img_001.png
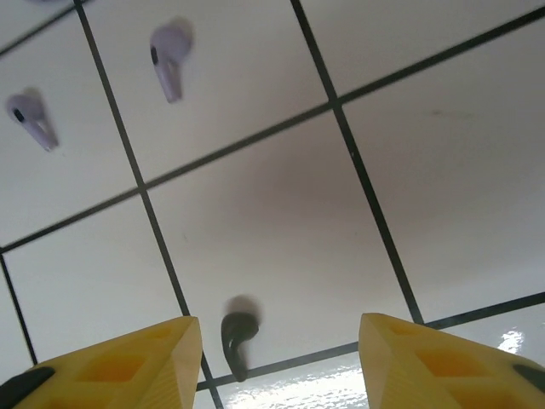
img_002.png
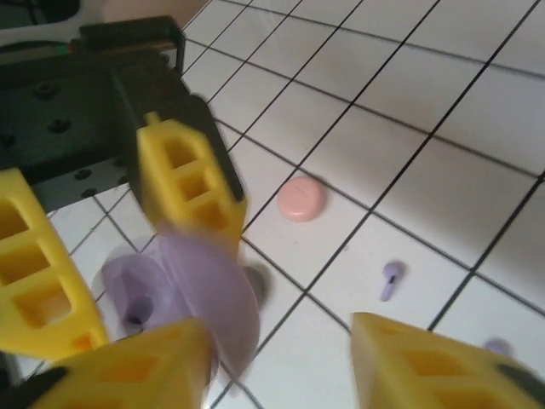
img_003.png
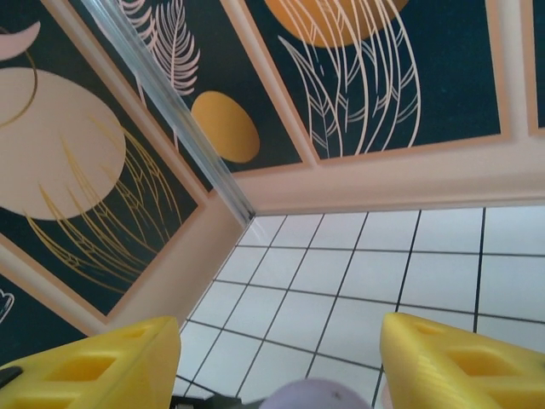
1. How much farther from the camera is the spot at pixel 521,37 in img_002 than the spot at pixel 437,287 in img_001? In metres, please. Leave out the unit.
0.210
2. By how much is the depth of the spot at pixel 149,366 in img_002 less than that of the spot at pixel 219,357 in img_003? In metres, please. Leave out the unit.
0.506
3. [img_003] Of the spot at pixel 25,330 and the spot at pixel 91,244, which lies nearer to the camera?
spot at pixel 25,330
